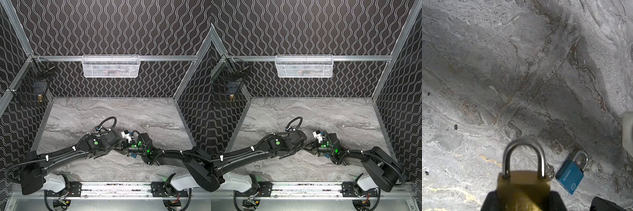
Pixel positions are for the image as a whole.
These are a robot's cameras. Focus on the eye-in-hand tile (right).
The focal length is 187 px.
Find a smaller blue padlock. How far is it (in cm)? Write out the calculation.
Position in the image: (570, 175)
Opposite edges: (563, 186), (584, 151)
Span in the image = √((584 − 563)² + (186 − 151)²) = 41 px
True span ≈ 6.4 cm
Depth = focal length × true span / span in the image = 187 × 6.4 / 41 = 29.2 cm
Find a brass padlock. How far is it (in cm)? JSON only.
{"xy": [522, 193], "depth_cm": 8.3}
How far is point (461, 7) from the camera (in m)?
0.218
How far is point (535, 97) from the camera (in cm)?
26.6
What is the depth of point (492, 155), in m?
0.238
